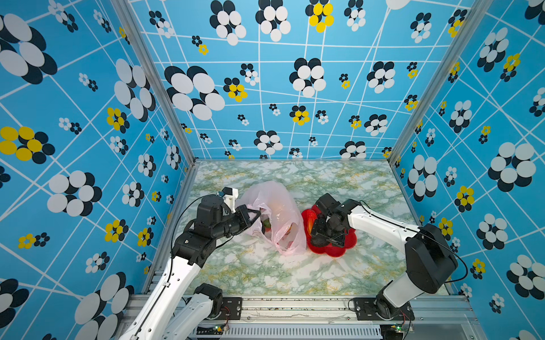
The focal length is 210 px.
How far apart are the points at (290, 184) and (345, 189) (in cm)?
28.5
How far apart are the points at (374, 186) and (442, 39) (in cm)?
65.9
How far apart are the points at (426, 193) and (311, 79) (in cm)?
75.5
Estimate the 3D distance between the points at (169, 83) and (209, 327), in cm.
98.7
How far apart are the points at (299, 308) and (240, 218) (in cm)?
42.9
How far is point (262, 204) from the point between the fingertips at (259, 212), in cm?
7.0
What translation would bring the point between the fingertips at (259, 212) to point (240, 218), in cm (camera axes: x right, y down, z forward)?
-4.8, 0.5, -9.1
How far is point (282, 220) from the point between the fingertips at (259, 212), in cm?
15.4
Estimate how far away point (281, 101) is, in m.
0.99
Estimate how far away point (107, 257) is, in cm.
67.4
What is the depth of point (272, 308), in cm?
76.8
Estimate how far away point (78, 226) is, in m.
0.57
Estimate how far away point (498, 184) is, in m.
0.66
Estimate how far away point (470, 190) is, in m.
0.76
